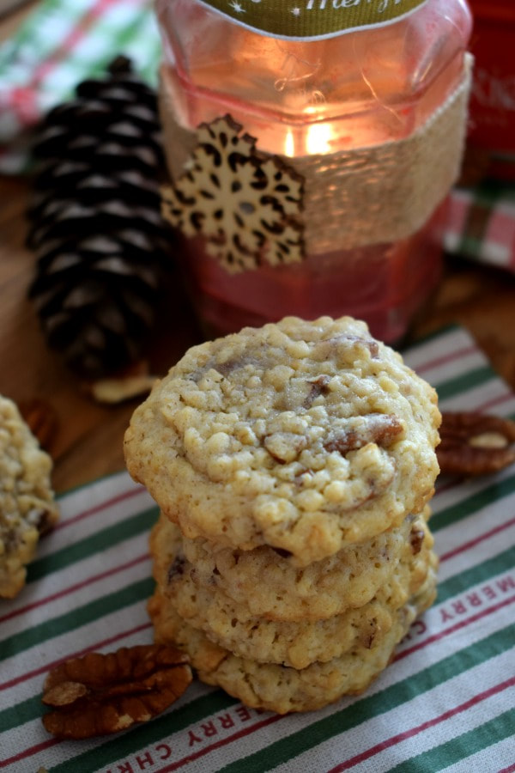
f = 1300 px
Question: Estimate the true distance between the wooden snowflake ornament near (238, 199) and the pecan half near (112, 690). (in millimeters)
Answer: About 131mm.

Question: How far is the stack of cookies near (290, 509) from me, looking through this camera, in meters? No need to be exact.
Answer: About 0.28m.

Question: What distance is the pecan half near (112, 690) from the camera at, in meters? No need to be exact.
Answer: About 0.31m.

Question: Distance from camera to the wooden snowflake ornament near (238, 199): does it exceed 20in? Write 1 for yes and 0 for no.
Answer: 0

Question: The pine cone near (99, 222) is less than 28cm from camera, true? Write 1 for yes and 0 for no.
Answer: 0

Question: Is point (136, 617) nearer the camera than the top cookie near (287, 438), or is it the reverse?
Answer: The top cookie near (287, 438).

